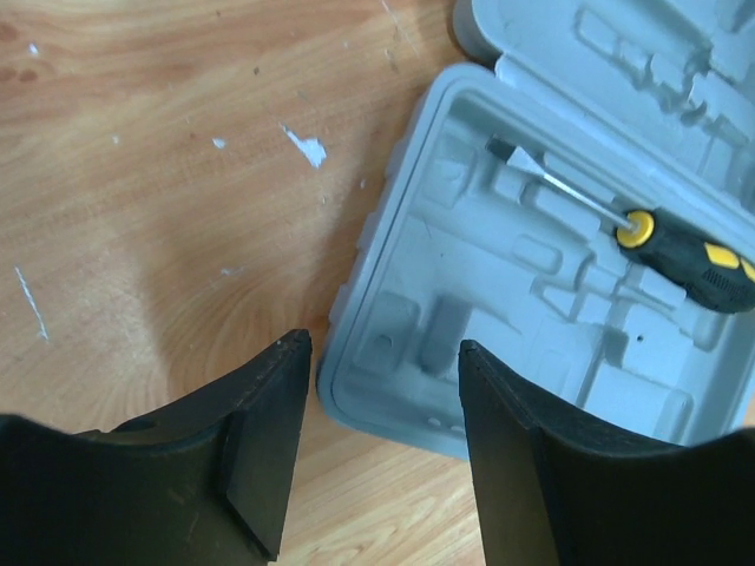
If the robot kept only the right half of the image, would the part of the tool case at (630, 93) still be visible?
Yes
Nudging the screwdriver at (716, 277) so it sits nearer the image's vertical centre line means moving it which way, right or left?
Left
